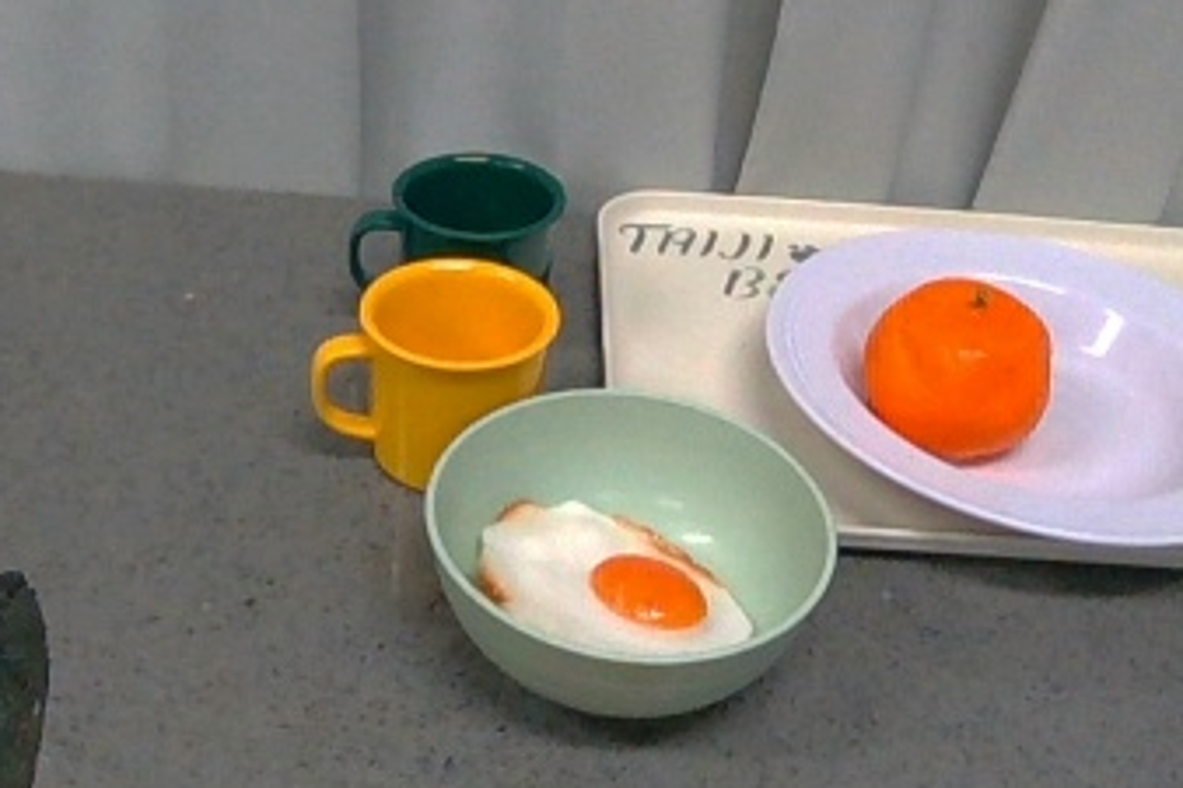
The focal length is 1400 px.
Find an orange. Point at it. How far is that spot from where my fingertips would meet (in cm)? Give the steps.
Where the fingertips would meet: pixel (629, 625), depth: about 10.2 cm
Orange: pixel (953, 351), depth: about 55.4 cm
Forward = object depth - fingertip depth = 55.4 - 10.2 = 45.2 cm
Right of the fingertips: about 17.4 cm
Down from the fingertips: about -2.6 cm
Straight-line distance = sqrt(forward^2 + right^2 + down^2) = sqrt(45.2^2 + 17.4^2 + (-2.6)^2) = 48.5 cm
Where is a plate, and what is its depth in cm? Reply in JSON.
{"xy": [1170, 439], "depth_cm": 60.6}
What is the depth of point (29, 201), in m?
0.746
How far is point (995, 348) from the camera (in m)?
0.553
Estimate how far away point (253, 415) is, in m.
0.593
